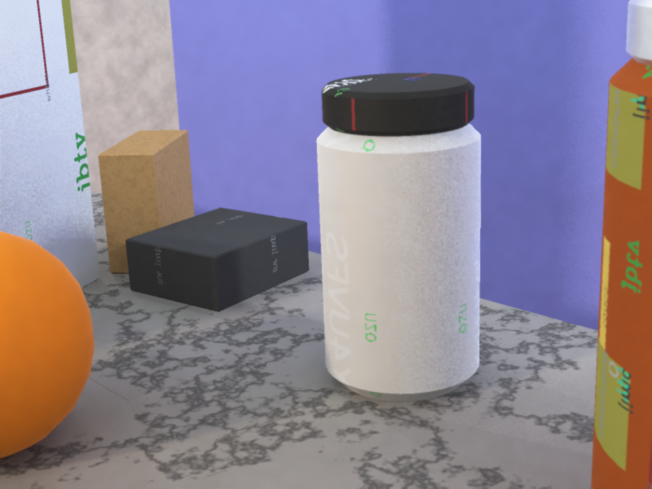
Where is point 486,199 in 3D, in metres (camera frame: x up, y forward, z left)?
(0.030, 0.665, -0.107)

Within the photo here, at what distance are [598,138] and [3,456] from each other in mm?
399

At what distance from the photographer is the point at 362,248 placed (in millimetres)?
352

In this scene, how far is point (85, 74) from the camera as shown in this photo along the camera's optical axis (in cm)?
340.7

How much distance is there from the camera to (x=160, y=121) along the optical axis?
361.9 centimetres

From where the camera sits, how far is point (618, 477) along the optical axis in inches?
9.46

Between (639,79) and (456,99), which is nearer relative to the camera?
(639,79)

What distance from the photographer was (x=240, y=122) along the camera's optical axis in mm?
836

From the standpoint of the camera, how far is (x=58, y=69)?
1.569 feet

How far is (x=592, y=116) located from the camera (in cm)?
59.2

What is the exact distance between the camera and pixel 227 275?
1.542ft

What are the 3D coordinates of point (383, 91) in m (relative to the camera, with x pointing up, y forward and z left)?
(0.052, 0.339, -0.020)

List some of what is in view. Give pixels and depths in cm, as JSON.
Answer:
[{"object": "jar", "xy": [400, 233], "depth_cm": 34.6}]

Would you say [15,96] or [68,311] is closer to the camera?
[68,311]

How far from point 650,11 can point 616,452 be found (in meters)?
0.103

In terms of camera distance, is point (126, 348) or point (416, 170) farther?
point (126, 348)

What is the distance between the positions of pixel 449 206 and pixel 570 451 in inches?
3.61

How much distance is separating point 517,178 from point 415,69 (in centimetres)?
10.7
